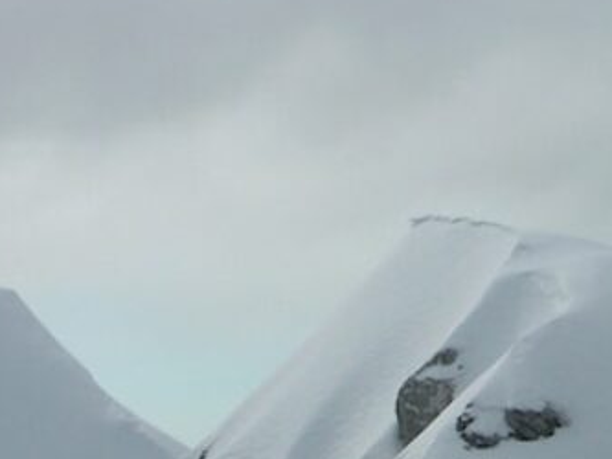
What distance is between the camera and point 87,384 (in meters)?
61.1

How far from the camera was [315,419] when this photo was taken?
3539 cm

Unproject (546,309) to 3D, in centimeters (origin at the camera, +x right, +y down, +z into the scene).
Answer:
(589, 197, 3127)

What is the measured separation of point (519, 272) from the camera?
111 feet

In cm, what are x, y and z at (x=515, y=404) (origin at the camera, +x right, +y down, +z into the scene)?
(438, 369, 2679)

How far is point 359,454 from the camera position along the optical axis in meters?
32.2

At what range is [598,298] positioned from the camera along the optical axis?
3070 centimetres

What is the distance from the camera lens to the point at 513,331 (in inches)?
1243

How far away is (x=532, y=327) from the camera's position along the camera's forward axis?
30.5m

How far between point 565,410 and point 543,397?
1.77 ft

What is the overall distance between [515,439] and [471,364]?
15.7 ft

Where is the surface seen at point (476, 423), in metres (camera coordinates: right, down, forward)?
(3.55, 4.05, 26.69)

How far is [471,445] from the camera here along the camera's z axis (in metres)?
26.5

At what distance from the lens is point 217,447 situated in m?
39.8
